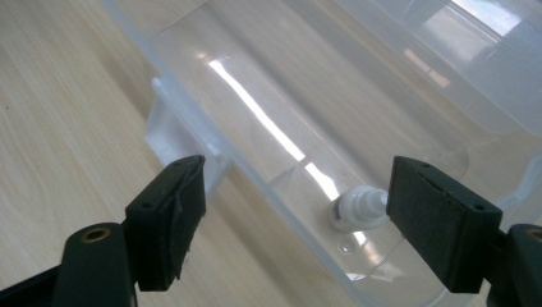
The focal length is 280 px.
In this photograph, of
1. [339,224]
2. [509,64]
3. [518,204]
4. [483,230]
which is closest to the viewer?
[483,230]

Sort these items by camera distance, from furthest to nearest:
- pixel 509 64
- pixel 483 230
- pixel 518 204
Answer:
pixel 509 64
pixel 518 204
pixel 483 230

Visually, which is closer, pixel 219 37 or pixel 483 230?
pixel 483 230

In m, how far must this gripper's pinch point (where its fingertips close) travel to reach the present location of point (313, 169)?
0.14

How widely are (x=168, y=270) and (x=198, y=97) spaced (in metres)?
0.21

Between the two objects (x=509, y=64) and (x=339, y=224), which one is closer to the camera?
(x=339, y=224)

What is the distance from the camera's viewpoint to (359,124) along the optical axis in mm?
261

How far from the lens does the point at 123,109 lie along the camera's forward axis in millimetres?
261

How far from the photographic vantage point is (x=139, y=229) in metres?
0.07

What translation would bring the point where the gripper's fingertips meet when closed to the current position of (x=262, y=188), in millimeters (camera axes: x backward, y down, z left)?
(-130, 22, 15)

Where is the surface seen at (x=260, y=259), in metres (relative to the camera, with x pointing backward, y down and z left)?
(-0.226, 0.086, 0.008)

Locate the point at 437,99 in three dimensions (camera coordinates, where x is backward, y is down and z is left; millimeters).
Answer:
(-270, -54, -164)

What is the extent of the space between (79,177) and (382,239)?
0.27 meters

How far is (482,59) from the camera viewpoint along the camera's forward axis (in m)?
0.28

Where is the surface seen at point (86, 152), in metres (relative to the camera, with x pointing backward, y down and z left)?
(-0.248, -0.001, 0.165)

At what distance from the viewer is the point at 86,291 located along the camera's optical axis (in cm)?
4.9

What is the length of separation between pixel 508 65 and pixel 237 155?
0.29 m

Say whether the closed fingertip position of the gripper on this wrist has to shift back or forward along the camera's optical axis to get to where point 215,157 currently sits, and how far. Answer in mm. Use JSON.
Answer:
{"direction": "forward", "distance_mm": 39}

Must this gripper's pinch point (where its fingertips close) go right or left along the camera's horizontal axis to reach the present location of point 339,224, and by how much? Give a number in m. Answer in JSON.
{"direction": "right", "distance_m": 0.046}

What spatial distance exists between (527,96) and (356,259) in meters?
0.24

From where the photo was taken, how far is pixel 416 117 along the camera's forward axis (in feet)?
0.87

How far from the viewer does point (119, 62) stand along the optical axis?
277 mm

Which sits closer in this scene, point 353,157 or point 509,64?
point 353,157

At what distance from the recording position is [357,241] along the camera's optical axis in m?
0.23

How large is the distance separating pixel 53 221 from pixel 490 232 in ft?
0.95

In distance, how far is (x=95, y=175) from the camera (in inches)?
9.53

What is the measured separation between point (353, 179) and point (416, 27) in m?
0.18
